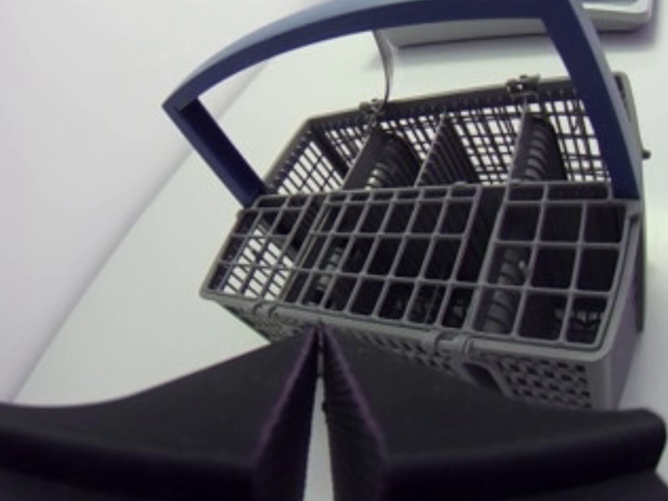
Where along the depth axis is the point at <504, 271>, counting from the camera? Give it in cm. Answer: 17.9 cm
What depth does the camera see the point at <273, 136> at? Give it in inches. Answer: 24.2 in
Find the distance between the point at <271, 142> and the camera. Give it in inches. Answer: 23.9 in
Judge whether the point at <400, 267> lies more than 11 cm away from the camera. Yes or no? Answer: yes
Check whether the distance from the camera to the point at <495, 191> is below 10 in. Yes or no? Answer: yes
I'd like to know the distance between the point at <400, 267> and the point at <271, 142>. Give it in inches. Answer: 17.3 in
